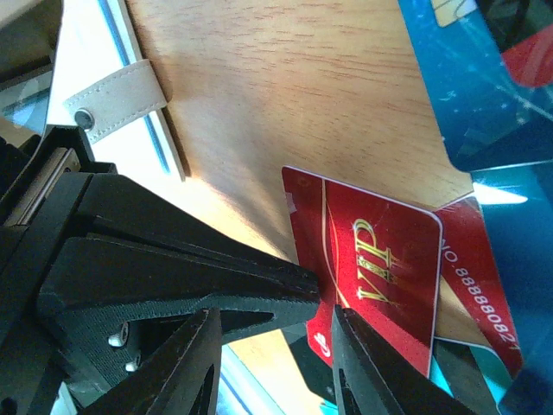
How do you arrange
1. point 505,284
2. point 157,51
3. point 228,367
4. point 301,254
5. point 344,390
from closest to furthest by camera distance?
point 505,284, point 344,390, point 301,254, point 157,51, point 228,367

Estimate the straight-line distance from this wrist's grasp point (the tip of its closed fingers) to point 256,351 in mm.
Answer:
156

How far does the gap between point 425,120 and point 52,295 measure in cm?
8.8

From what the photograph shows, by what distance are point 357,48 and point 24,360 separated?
0.098 meters

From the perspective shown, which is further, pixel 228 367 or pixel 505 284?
pixel 228 367

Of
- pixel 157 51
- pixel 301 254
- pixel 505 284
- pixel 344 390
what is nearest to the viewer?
pixel 505 284

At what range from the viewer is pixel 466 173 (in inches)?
2.44

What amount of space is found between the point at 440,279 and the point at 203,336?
0.056 m

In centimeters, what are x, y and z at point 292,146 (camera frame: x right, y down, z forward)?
(0.5, -1.7, 10.0)

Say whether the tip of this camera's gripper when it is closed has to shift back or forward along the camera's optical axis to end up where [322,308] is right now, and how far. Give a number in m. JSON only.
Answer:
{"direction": "forward", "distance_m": 0.031}

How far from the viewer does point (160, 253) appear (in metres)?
0.096

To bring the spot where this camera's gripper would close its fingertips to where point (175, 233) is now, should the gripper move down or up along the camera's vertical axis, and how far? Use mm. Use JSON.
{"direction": "up", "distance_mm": 25}

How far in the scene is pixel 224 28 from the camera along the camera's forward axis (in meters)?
0.101

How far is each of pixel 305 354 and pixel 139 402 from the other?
12.2cm

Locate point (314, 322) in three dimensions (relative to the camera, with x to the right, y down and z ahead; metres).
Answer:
(0.016, 0.047, 0.137)

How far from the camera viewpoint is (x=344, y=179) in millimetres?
89

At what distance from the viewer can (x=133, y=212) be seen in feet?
0.333

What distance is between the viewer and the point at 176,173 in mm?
181

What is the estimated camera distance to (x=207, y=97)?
12.8 cm

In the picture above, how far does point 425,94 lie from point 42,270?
0.092 m

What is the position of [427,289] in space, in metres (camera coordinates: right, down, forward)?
(0.037, 0.020, 0.081)

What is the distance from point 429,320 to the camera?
85 millimetres

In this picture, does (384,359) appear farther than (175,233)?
No

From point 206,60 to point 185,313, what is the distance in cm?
8.3

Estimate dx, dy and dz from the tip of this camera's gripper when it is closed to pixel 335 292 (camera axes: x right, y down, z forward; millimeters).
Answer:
(20, -4, 19)

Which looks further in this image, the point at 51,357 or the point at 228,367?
the point at 228,367

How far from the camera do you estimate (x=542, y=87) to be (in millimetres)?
44
